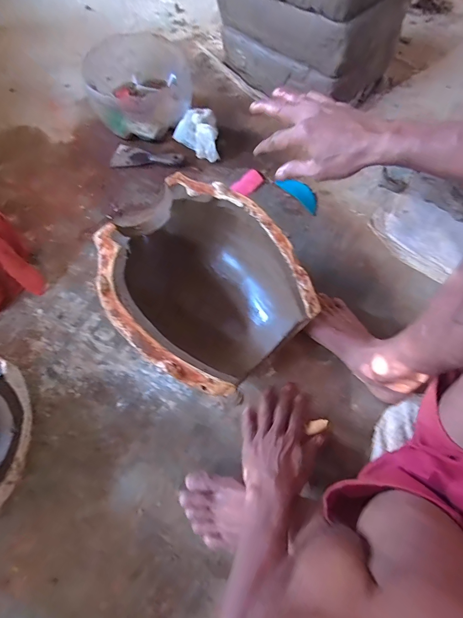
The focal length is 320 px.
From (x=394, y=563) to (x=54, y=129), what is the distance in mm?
1028

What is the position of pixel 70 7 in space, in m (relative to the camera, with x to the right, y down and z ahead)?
(-0.513, -0.959, 1.009)

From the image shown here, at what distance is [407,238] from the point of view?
67.6 centimetres

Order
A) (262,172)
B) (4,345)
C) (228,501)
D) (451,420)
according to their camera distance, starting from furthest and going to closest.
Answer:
(262,172) > (4,345) > (228,501) > (451,420)

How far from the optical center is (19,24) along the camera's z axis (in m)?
1.001

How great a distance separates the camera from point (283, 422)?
502 millimetres

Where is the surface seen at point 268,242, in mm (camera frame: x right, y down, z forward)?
(62, -110, 526)

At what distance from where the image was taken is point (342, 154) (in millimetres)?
372

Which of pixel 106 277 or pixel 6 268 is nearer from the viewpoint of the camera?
pixel 106 277

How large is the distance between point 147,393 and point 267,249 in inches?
12.83

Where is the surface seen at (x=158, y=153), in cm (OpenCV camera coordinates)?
(-18.3, -38.8, 79.1)

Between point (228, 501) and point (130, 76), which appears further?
point (130, 76)

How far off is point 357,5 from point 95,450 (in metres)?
0.943

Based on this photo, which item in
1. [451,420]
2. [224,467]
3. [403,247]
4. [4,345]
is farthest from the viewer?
[403,247]

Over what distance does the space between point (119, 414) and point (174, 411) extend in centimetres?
9.5

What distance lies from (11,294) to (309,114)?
61.6 cm

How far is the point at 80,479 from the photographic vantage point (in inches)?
19.87

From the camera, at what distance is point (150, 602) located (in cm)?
44.8

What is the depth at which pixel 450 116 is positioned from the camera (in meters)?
0.847

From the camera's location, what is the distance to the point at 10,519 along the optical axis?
0.485 m

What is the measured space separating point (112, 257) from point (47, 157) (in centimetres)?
47.7

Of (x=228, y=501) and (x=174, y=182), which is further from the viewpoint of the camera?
(x=174, y=182)

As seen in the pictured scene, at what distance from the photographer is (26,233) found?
685mm
